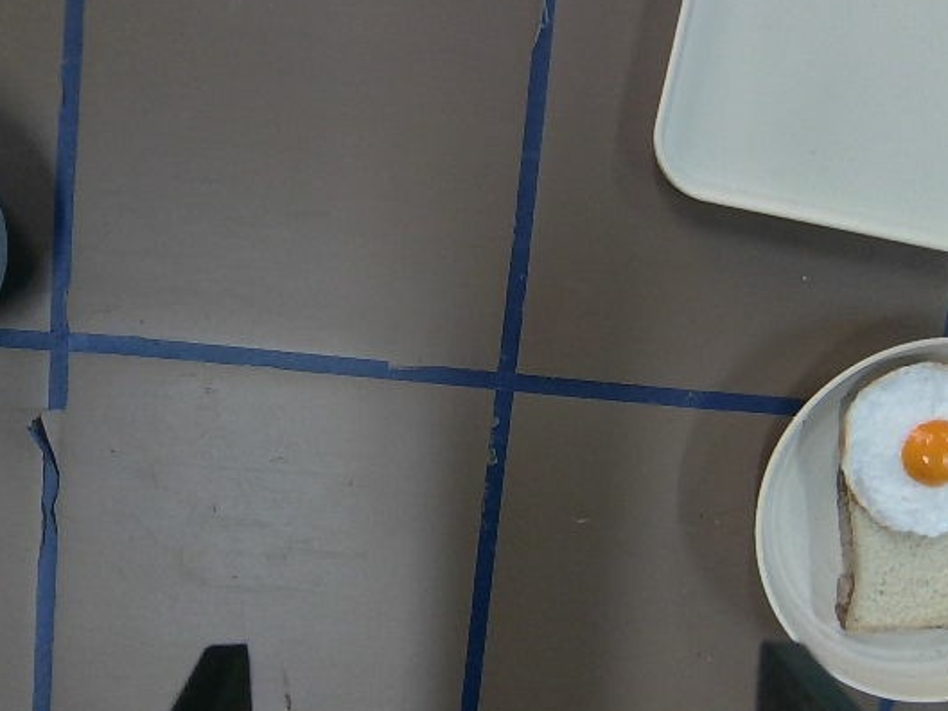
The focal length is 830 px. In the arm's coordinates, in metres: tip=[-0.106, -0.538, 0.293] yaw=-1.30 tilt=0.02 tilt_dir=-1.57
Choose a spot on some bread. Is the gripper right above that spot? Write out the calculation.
Bread: pixel (904, 579)
Spot straight below the gripper: (447, 412)
Error right in the image ≈ 0.246 m
Error up in the image ≈ -0.093 m
Image right, in the arm's axes = (cos(yaw), sin(yaw)) = (cos(-1.30), sin(-1.30)) = (0.267, -0.964)
Image up, in the arm's axes = (-sin(yaw), cos(yaw)) = (0.964, 0.267)
Move = error right × image right + error up × image up = 0.246 × (0.267, -0.964) + (-0.093) × (0.964, 0.267) = (-0.024, -0.262) m
Goal = tip + move = (-0.106, -0.538) + (-0.024, -0.262) = (-0.130, -0.800) m
Length of the move = √((-0.024)² + (-0.262)²) = 0.263 m
Lined up (within 0.02 m)? 0.263 ≥ 0.02, so no
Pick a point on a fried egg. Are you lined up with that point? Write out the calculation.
Fried egg: pixel (923, 426)
Spot straight below the gripper: (447, 412)
Error right in the image ≈ 0.246 m
Error up in the image ≈ -0.007 m
Image right, in the arm's axes = (cos(yaw), sin(yaw)) = (cos(-1.30), sin(-1.30)) = (0.267, -0.964)
Image up, in the arm's axes = (-sin(yaw), cos(yaw)) = (0.964, 0.267)
Move = error right × image right + error up × image up = 0.246 × (0.267, -0.964) + (-0.007) × (0.964, 0.267) = (0.059, -0.239) m
Goal = tip + move = (-0.106, -0.538) + (0.059, -0.239) = (-0.047, -0.777) m
Length of the move = √(0.059² + (-0.239)²) = 0.246 m
Lined up (within 0.02 m)? 0.246 ≥ 0.02, so no
